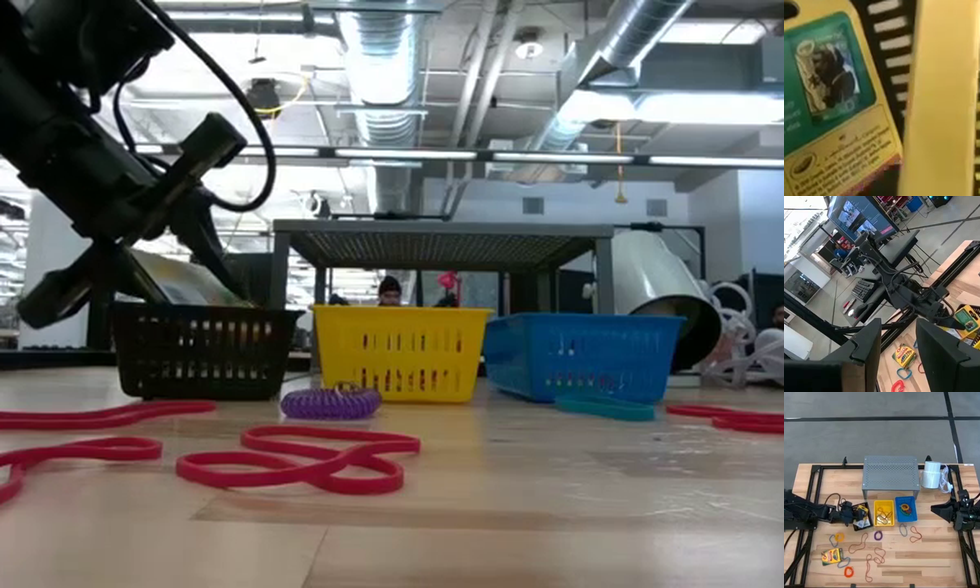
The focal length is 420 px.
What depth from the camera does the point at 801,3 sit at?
12.4 centimetres

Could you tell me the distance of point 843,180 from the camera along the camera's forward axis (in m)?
0.12

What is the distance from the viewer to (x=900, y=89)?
14.1 centimetres

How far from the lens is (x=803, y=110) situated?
119 millimetres

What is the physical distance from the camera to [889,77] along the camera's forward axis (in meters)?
0.14

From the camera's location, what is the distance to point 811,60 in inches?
4.79

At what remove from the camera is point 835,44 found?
0.13 metres

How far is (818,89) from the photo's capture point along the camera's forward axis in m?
0.12

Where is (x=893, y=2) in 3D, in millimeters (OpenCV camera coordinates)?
(4, -32, 138)

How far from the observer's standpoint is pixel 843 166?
12.5 cm
